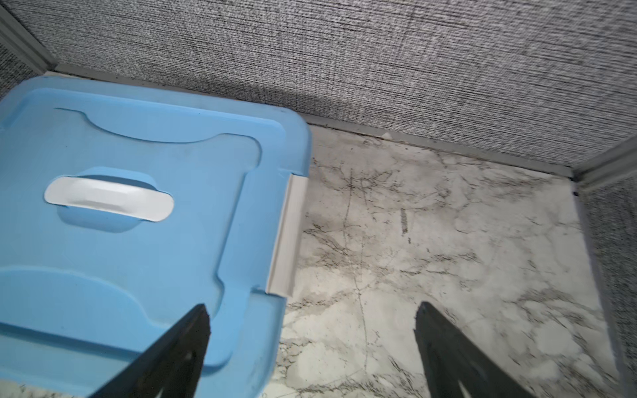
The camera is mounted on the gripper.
In this picture, how far from the camera is the spot at pixel (160, 140)? Answer in a sentence.
The camera is separated from the spot at pixel (160, 140) by 21.7 cm.
Between the spot at pixel (150, 123) and the spot at pixel (324, 46), how much farther out is the latter? Answer in a sentence.
How much farther the spot at pixel (324, 46) is than the spot at pixel (150, 123) from the camera: 14.3 cm.
Are the camera and the spot at pixel (550, 182) separated by more than 20 cm?
yes
How much more depth does the spot at pixel (81, 45) have than the spot at pixel (562, 77)? Answer in a sentence.
The range offset of the spot at pixel (81, 45) beyond the spot at pixel (562, 77) is 17.0 cm.
What distance is the spot at pixel (241, 218) from the camera at? Answer in a sentence.
The depth at the spot at pixel (241, 218) is 18.7 cm.
